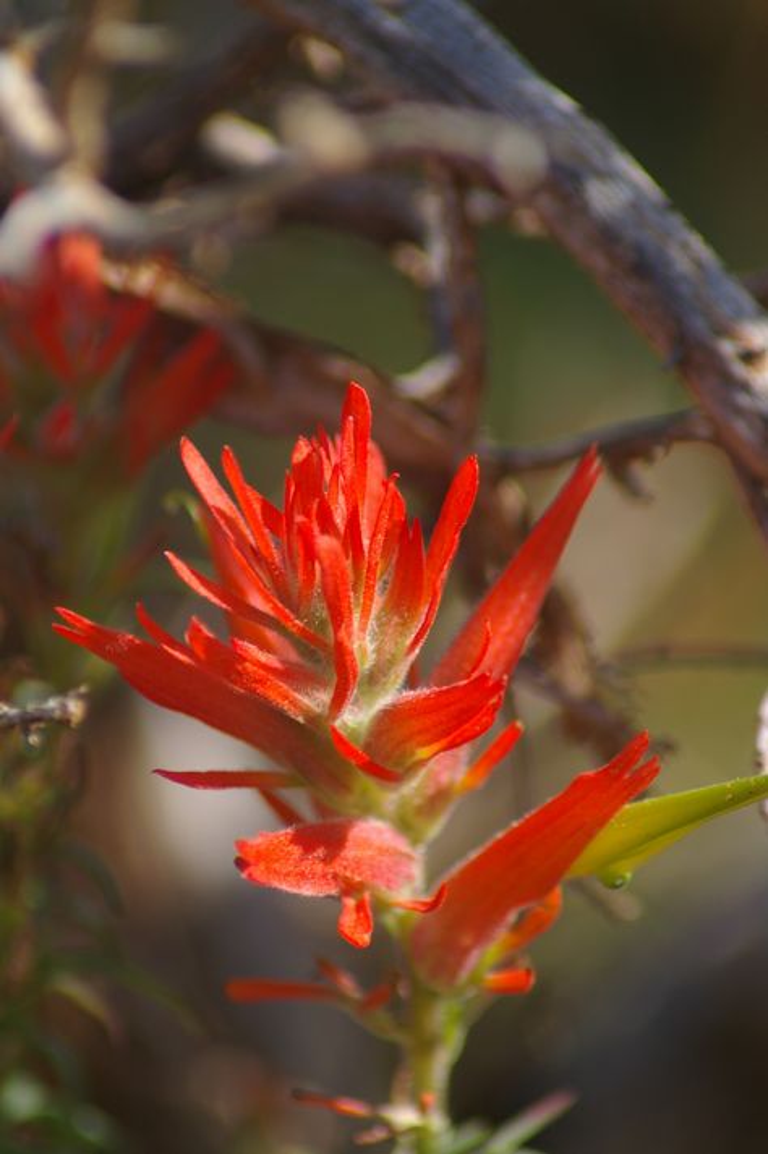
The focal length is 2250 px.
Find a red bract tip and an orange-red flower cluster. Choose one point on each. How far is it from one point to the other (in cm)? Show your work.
Red bract tip: pixel (522, 866), depth: about 22.4 cm
Orange-red flower cluster: pixel (368, 696), depth: about 22.7 cm
Gap across the image: about 2.3 cm
Depth gap = 22.7 - 22.4 = 0.3 cm
Total distance = sqrt(gap across the image^2 + depth gap^2) = sqrt(2.3^2 + 0.3^2) = 2.3 cm
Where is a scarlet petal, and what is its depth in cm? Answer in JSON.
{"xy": [190, 687], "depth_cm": 22.0}
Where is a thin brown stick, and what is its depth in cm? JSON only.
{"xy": [606, 442], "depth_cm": 28.2}
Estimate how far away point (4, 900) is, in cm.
28.4
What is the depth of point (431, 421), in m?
0.308
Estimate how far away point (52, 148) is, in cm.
32.2
